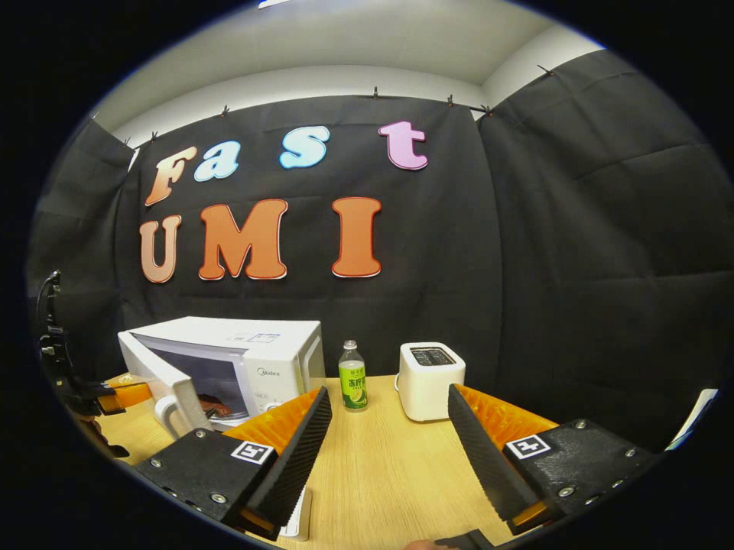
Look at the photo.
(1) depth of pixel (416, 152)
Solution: Estimated at 0.846 metres.
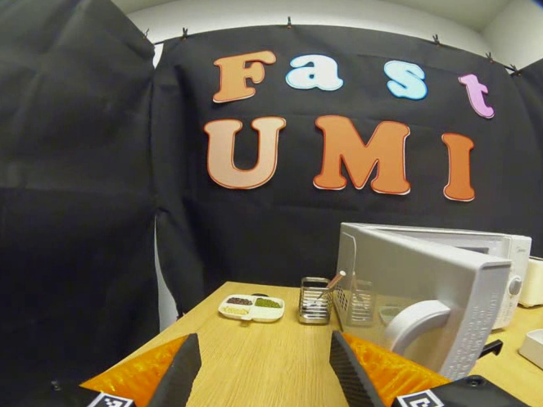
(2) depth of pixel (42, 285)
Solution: Estimated at 0.448 metres.
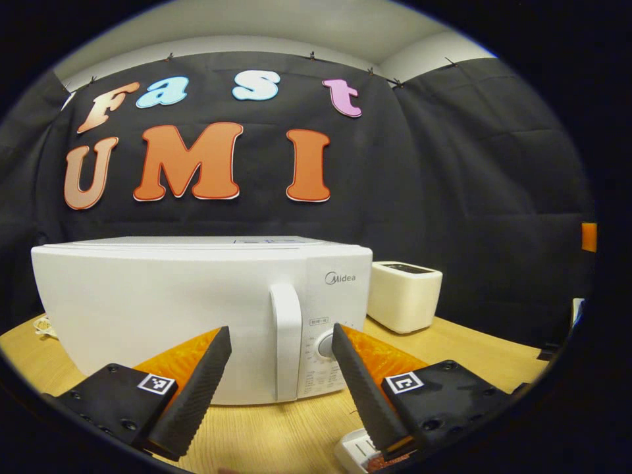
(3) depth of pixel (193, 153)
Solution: Estimated at 0.557 metres.
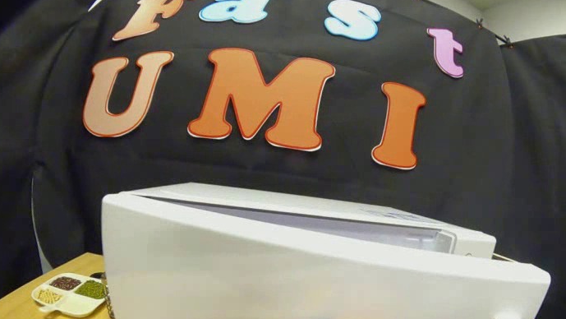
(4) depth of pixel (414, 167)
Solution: Estimated at 0.721 metres.
